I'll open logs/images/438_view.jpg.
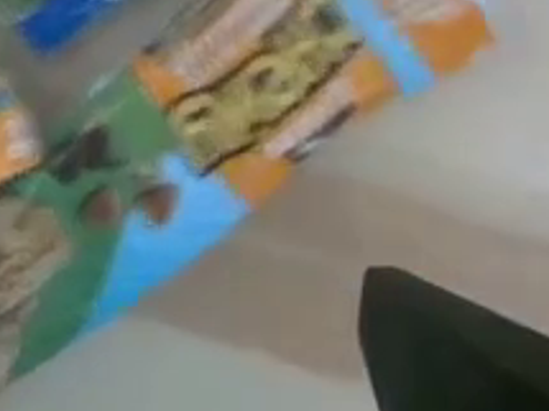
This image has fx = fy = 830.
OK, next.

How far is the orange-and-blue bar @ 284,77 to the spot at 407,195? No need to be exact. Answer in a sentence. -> Going straight from the orange-and-blue bar @ 284,77 to the spot at 407,195 covers 4 cm.
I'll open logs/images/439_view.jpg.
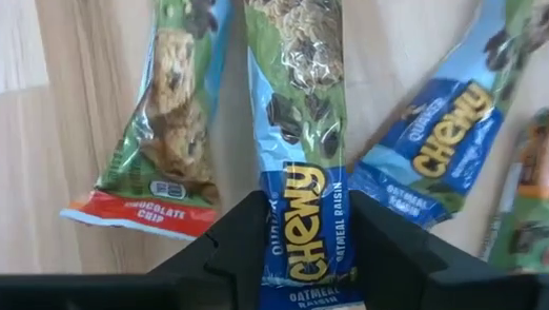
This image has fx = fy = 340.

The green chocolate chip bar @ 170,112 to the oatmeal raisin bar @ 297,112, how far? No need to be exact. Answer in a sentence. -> The vector from the green chocolate chip bar @ 170,112 to the oatmeal raisin bar @ 297,112 has a length of 4 cm.
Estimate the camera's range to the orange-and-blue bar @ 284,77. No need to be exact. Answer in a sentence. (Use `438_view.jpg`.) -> From where the picture was taken, the orange-and-blue bar @ 284,77 is about 13 cm away.
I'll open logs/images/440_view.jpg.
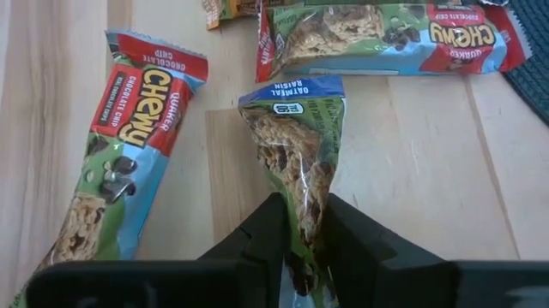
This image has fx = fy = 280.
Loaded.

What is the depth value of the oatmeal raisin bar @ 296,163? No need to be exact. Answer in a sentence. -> The oatmeal raisin bar @ 296,163 has a depth from the camera of 9 cm.
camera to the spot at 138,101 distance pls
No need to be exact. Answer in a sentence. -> In this image, the depth of the spot at 138,101 is roughly 11 cm.
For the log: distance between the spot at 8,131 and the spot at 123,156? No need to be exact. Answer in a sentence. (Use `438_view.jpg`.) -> Measured in 3D, the distance from the spot at 8,131 to the spot at 123,156 is 2 cm.
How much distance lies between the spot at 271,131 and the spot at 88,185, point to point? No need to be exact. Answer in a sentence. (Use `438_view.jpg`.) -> The estimated distance from the spot at 88,185 to the spot at 271,131 is 3 cm.
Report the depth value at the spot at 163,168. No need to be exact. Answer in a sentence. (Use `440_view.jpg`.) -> From the lens, the spot at 163,168 is about 12 cm away.
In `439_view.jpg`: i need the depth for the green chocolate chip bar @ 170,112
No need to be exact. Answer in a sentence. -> The z-distance from the camera to the green chocolate chip bar @ 170,112 is 10 cm.
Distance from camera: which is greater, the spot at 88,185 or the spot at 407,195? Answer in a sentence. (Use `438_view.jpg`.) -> Of the spot at 88,185 and the spot at 407,195, the more distant from the viewpoint is the spot at 407,195.
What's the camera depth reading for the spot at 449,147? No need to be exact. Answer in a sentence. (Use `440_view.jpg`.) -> As far as I can tell, the spot at 449,147 is 13 cm from the camera.
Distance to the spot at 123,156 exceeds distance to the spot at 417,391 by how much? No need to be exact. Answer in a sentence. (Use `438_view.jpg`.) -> Compared with the spot at 417,391, the spot at 123,156 is farther from the lens by 3 cm.
